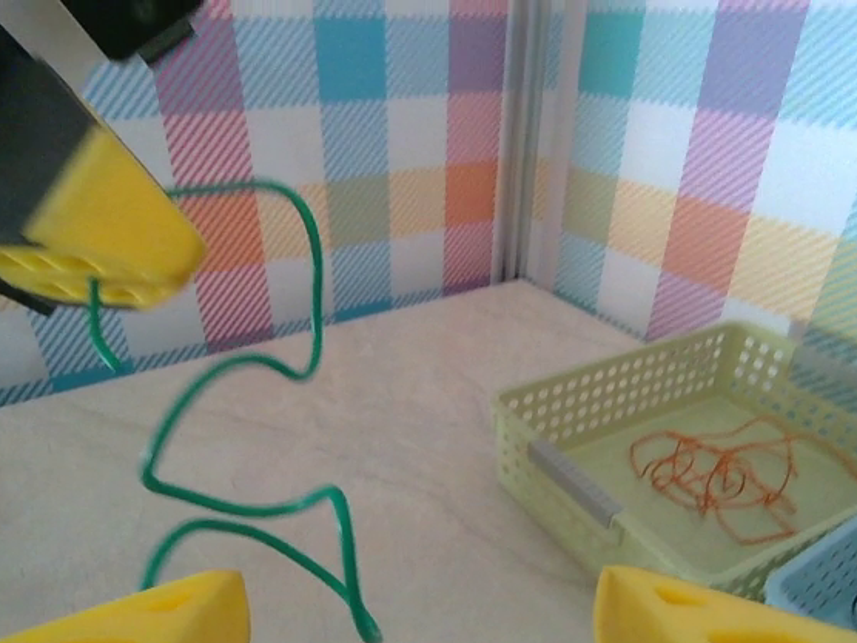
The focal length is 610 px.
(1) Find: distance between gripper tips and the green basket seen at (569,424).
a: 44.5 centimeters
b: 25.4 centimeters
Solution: a
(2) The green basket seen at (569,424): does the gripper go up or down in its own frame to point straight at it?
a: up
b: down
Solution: b
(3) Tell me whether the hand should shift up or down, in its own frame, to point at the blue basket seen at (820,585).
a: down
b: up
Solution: a
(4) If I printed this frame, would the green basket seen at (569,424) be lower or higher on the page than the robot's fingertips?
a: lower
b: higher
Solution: b
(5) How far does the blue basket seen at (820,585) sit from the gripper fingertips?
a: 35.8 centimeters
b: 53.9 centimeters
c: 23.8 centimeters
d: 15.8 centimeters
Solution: a
